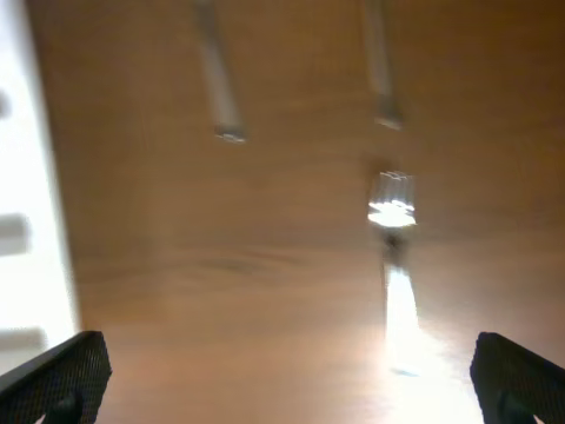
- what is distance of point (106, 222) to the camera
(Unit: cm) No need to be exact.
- about 34 centimetres
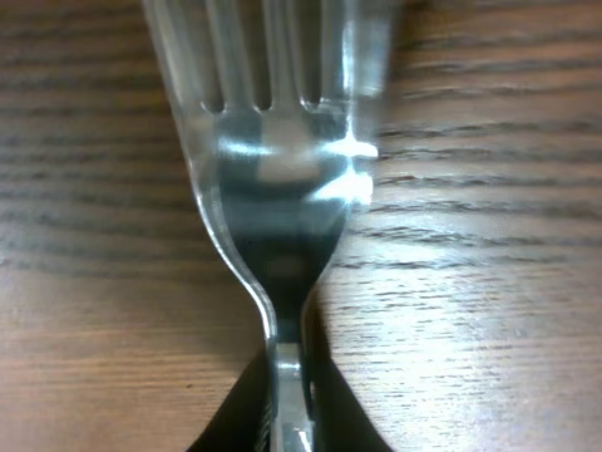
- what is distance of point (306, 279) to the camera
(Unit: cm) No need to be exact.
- about 8 centimetres
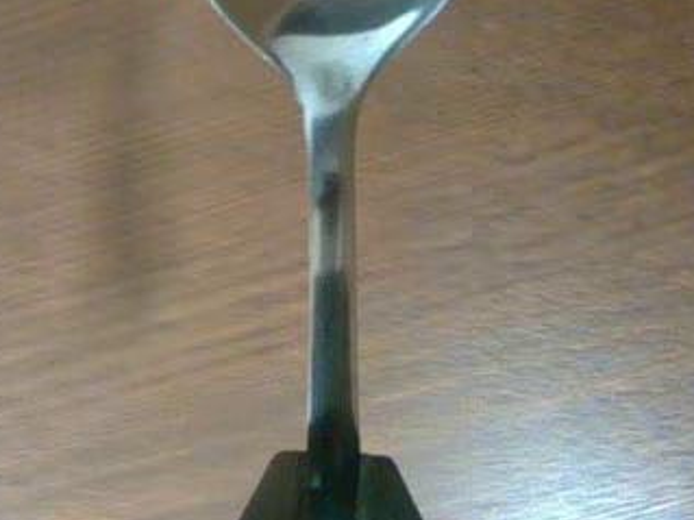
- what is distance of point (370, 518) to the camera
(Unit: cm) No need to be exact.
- about 7 centimetres
